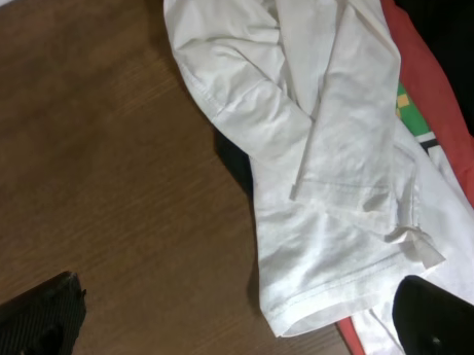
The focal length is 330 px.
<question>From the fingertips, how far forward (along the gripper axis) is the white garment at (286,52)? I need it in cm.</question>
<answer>Close to 21 centimetres.</answer>
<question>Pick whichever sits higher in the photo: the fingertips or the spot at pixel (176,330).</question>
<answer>The fingertips are higher in the photo.</answer>
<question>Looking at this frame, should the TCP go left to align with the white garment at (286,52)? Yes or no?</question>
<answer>No</answer>
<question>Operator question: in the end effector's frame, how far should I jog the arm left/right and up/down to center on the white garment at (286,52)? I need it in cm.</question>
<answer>It's 4 centimetres right and 4 centimetres up in the gripper's frame.</answer>
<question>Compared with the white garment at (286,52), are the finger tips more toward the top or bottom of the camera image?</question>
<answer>The finger tips are closer to the bottom edge than the white garment at (286,52).</answer>
